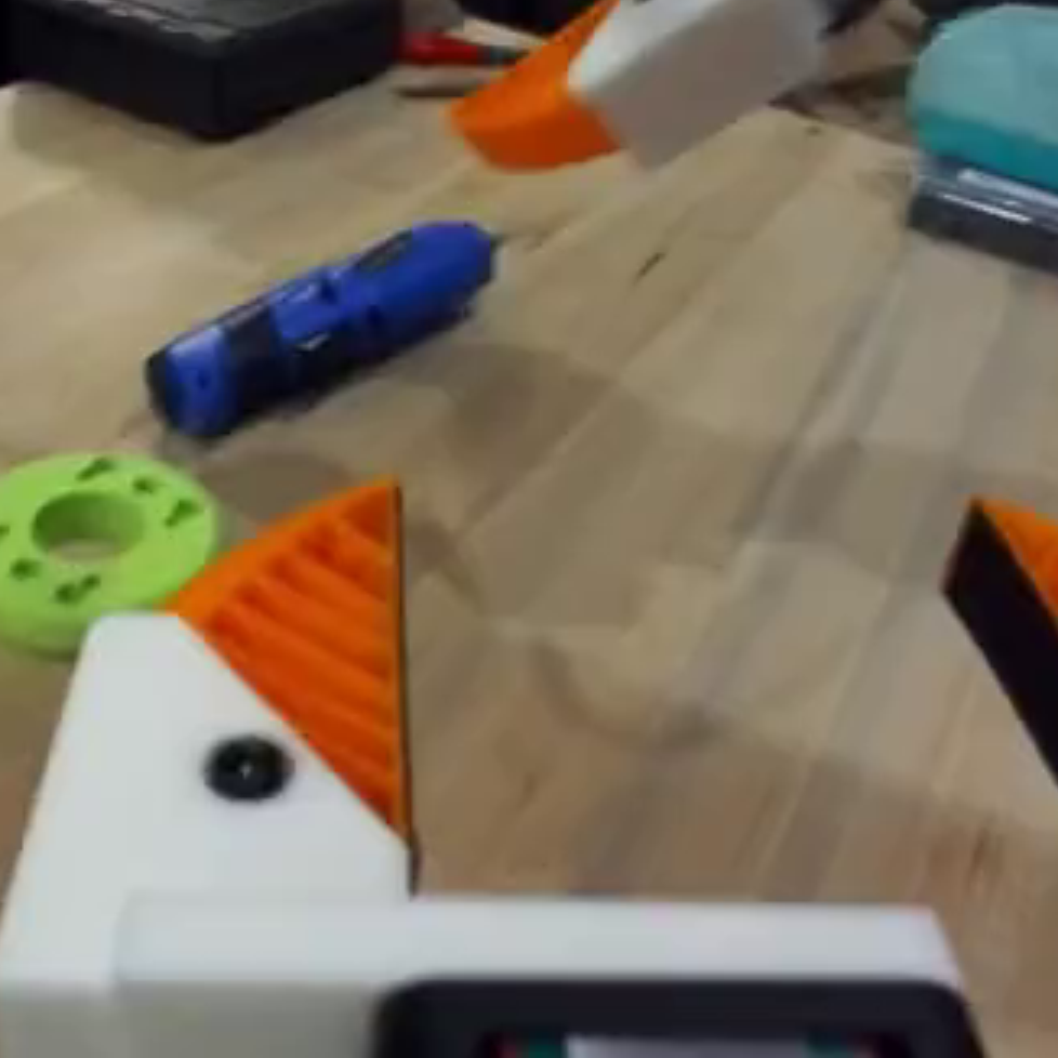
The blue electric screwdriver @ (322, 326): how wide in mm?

46mm

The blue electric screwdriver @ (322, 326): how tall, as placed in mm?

48mm

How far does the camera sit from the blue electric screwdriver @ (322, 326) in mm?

500mm

